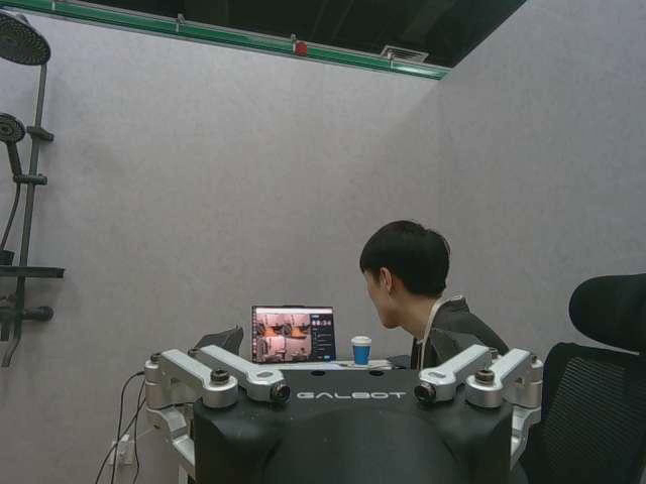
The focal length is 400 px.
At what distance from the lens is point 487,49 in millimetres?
1699

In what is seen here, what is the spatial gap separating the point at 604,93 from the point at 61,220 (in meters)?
1.992

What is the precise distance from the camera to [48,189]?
5.274ft

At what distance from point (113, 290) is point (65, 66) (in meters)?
0.981

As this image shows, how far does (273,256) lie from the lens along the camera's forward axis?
1.807m

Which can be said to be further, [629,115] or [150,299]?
[150,299]

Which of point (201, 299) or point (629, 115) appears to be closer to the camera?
point (629, 115)

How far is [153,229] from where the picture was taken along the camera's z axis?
169.2cm

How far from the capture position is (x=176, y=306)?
168.7cm

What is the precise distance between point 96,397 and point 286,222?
107.1cm

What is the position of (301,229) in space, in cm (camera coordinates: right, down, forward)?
(-8.0, -6.9, 185.1)

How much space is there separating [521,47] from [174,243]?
160.9 cm

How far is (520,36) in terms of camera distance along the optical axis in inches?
59.73

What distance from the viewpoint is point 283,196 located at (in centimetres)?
184.4

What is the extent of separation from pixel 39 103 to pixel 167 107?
48.2 cm

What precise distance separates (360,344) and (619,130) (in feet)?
3.762

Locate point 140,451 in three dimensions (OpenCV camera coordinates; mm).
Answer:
(-720, 842, 1585)

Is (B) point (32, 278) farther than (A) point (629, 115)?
Yes

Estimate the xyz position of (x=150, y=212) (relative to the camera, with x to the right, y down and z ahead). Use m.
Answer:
(-0.722, -0.137, 1.695)

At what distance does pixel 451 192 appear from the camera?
193.7cm

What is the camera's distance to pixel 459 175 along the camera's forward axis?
1.876 meters
